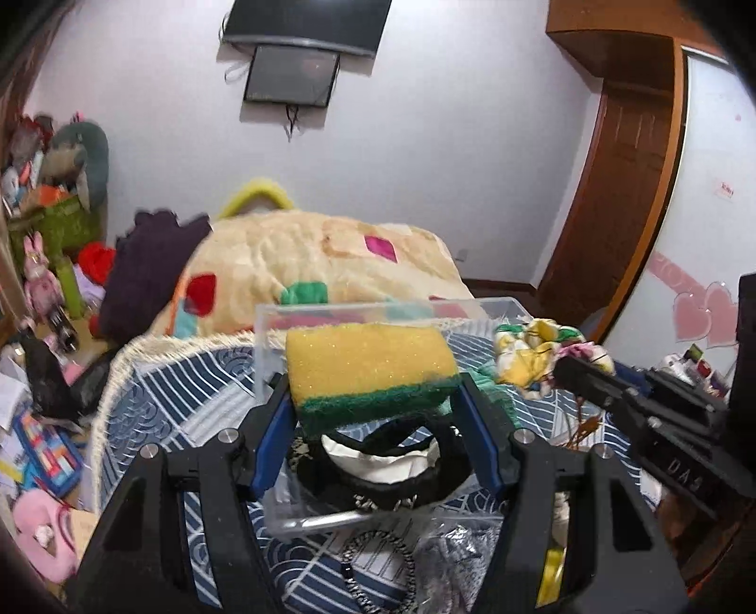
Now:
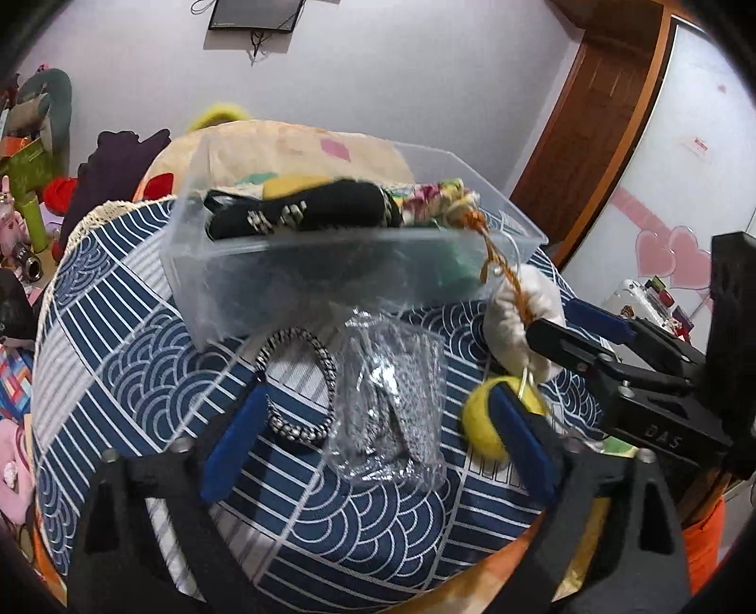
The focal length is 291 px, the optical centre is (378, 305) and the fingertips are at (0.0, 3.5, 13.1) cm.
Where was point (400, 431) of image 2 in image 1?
[466, 608]
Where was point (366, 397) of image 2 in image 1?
[443, 590]
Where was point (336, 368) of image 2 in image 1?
[415, 560]
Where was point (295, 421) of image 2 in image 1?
[378, 598]
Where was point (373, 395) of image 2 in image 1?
[449, 589]
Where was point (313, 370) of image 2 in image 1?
[393, 557]
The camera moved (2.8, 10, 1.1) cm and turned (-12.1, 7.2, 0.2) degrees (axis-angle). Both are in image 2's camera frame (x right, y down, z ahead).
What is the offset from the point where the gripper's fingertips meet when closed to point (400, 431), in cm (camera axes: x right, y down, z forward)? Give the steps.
Match in image 1: (466, 608)
Lens distortion: too large to triangulate
Estimated depth ≈ 12.2 cm
Right of the camera ≈ 1.0 cm
Down from the camera ≈ 5.7 cm
From the fingertips = (right, down, depth) − fingertips = (1.0, 5.7, 12.2) − (0.0, 3.5, 13.1) = (1.0, 2.2, -0.9) cm
Would closing now pinch that exact spot? no
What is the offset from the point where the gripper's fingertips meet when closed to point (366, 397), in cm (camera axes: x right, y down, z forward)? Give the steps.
Match in image 1: (443, 590)
Lens distortion: too large to triangulate
Estimated depth ≈ 12.7 cm
Right of the camera ≈ -0.5 cm
Down from the camera ≈ 4.2 cm
From the fingertips = (right, down, depth) − fingertips = (-0.5, 4.2, 12.7) − (0.0, 3.5, 13.1) = (-0.5, 0.7, -0.4) cm
Would closing now pinch that exact spot? yes
